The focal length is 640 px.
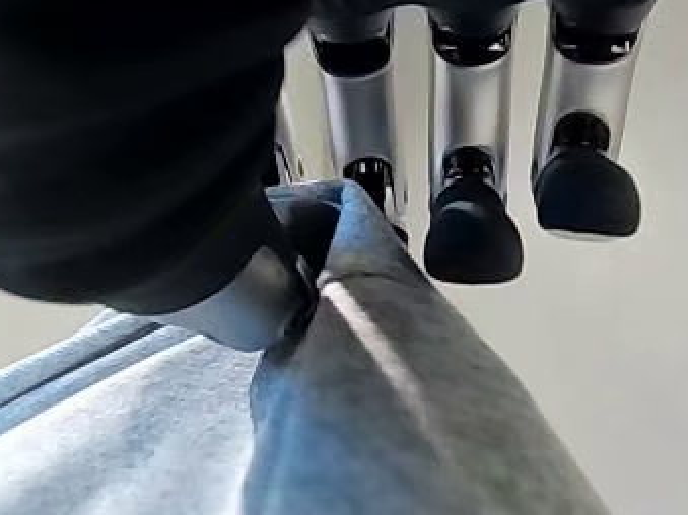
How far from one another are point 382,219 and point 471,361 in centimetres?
3.6

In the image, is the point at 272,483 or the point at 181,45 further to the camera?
the point at 272,483

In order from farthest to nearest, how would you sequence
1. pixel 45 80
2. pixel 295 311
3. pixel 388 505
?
1. pixel 295 311
2. pixel 388 505
3. pixel 45 80

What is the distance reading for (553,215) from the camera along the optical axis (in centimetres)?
12.9

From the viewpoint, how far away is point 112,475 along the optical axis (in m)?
0.117

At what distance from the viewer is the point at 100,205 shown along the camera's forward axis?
0.225 feet

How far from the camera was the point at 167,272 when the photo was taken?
8.5cm

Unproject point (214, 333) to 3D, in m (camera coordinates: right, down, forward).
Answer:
(-0.021, 0.012, 0.112)

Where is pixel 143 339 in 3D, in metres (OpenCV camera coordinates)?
(-0.038, 0.016, 0.133)

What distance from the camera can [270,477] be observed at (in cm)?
9.6

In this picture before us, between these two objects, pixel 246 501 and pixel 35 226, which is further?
pixel 246 501

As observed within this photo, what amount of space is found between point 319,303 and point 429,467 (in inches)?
1.43

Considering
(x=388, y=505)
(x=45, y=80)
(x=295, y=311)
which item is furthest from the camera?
(x=295, y=311)

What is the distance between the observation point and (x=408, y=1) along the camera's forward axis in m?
0.087

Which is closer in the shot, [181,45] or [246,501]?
[181,45]

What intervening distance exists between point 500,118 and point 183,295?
84 mm

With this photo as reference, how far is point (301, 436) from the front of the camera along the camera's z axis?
98 millimetres

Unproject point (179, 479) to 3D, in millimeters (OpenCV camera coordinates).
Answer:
(-25, 35, 110)

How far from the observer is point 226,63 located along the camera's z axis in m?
0.064

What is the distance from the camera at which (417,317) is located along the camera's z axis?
108 millimetres
